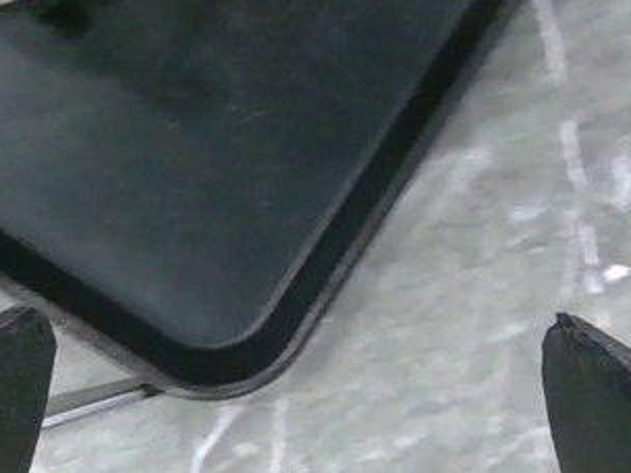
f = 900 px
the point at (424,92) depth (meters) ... 0.335
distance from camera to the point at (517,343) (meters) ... 0.346
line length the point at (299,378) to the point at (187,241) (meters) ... 0.066
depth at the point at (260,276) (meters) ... 0.335
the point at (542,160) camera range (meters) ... 0.346
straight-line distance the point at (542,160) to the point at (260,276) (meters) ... 0.118
